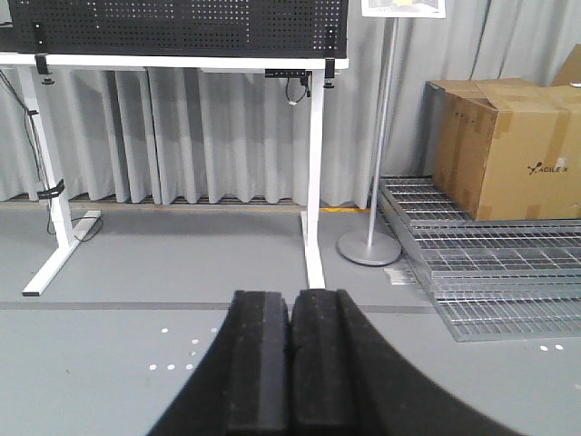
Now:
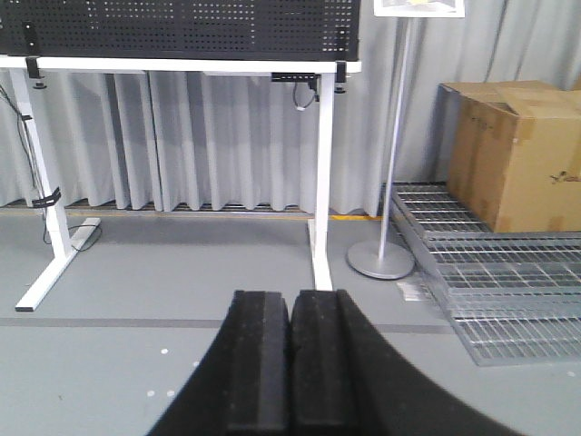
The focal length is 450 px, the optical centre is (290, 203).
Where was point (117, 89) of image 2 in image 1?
[118, 86]
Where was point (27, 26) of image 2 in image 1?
[37, 26]
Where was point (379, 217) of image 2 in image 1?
[369, 209]
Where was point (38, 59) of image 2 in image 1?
[47, 56]
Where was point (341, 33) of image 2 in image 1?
[330, 32]
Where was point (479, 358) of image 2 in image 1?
[459, 334]
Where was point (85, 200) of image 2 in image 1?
[86, 194]
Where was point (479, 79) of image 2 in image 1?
[464, 77]
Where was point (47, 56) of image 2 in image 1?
[54, 54]
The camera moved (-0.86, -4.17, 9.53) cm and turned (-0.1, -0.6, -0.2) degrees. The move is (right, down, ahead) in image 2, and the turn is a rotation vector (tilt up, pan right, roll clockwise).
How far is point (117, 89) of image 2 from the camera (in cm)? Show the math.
Same point in image 1: (118, 86)
Lens distortion: small
Corrected for the turn = (118, 86) rotated by (0.1, 0.6, 0.2) degrees = (124, 85)
Parallax in x = 124 - 117 = 7 px, too small to triangulate
Depth ~ 198.2 cm
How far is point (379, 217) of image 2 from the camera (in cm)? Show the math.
Same point in image 1: (369, 209)
Lens distortion: small
Corrected for the turn = (369, 209) rotated by (0.1, 0.6, 0.2) degrees = (374, 209)
Parallax in y = 209 - 217 = -8 px, too small to triangulate
Depth ~ 227.9 cm
